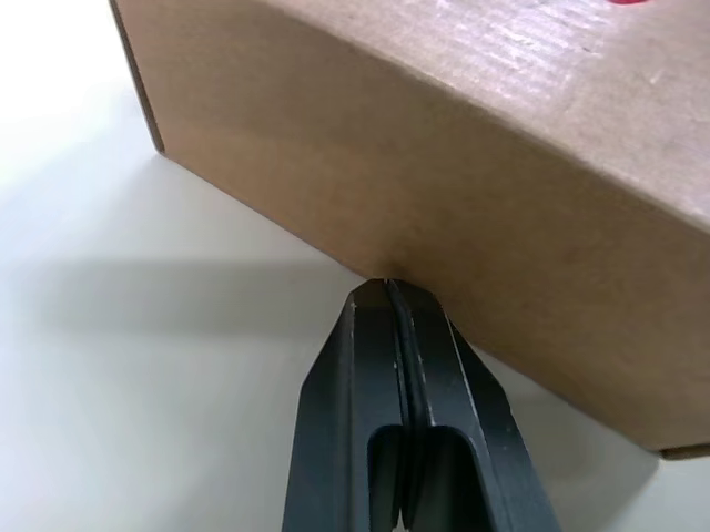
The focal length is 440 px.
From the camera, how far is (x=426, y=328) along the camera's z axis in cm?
6.9

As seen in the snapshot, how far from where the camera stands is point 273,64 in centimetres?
6.7

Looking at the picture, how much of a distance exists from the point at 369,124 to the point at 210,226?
0.06 metres

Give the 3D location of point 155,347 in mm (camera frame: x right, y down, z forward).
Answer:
(-42, 17, 93)

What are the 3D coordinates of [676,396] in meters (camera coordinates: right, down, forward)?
(0.056, 0.023, 0.076)

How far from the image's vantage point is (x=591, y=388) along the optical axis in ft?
0.29

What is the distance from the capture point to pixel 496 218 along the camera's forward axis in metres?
0.07

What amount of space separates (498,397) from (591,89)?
0.05 metres

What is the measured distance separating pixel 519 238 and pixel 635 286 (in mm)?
17

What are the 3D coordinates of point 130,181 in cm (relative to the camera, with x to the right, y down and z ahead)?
(-5.7, -2.2, 11.1)

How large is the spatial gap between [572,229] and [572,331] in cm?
2.4

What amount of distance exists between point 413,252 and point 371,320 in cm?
1.9

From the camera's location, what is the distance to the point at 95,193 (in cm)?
10.8

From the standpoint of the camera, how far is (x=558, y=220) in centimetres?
6.2

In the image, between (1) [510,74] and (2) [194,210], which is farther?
(2) [194,210]

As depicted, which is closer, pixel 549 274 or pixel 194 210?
pixel 549 274

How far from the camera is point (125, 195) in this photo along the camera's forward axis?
0.358ft

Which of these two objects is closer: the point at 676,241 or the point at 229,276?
the point at 676,241

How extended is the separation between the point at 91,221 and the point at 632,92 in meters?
0.11

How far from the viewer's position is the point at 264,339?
3.75 inches

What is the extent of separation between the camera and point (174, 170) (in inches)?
4.48
